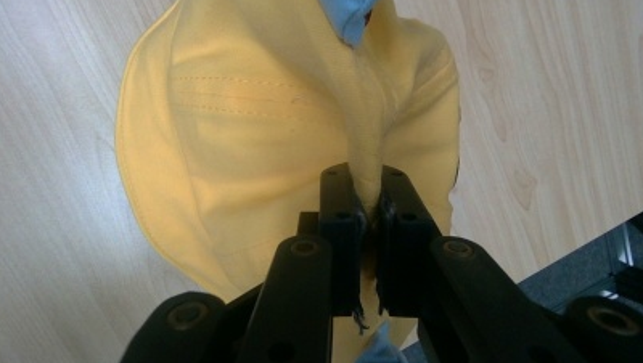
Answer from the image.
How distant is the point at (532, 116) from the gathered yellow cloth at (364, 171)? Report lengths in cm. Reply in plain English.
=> About 27.4 centimeters.
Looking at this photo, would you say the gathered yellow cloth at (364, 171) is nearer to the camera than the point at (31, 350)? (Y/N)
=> Y
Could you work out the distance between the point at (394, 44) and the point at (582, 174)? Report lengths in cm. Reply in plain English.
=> Looks like 30.1 centimeters.
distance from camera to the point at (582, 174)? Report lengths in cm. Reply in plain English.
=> 32.0 centimeters, roughly.
